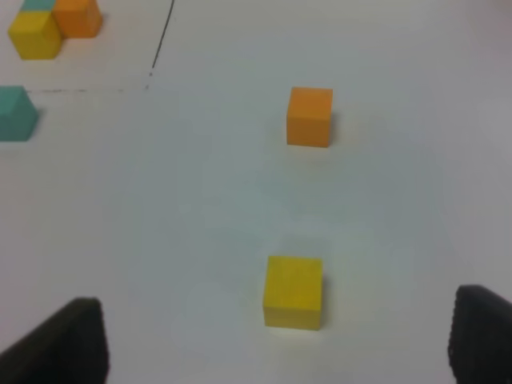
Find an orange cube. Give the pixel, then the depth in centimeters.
(310, 118), 41 centimetres
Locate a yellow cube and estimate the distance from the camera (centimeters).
(294, 292), 31 centimetres
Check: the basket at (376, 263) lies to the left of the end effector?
I can't see the basket here.
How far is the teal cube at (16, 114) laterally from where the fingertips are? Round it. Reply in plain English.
Just about 21 centimetres left.
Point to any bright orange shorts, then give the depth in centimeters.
I don't see the bright orange shorts anywhere in the frame.
